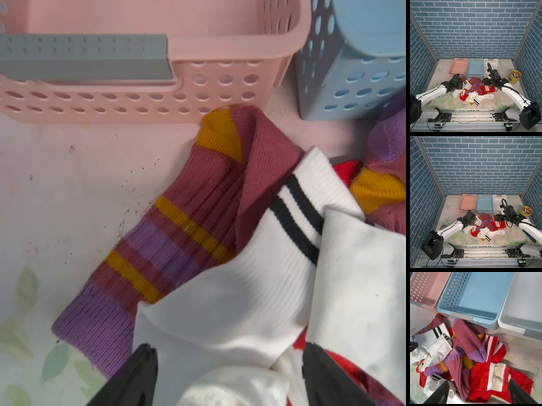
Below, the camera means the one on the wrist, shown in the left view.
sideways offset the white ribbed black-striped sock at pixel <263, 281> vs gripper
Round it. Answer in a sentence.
The left/right displacement of the white ribbed black-striped sock at pixel <263, 281> relative to the tool tip is 2 centimeters right.
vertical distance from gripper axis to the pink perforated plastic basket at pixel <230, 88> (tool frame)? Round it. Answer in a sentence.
In the gripper frame, the pink perforated plastic basket at pixel <230, 88>'s up/down displacement from the approach line is 9 centimeters up.
